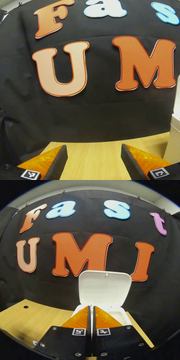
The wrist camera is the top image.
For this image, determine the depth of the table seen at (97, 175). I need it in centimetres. about 32 cm
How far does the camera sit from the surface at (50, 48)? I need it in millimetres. about 562 mm
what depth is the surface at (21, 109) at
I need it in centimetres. about 64 cm
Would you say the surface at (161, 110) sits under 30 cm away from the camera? no
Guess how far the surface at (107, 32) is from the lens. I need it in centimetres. about 49 cm
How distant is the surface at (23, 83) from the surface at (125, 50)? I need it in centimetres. about 64 cm
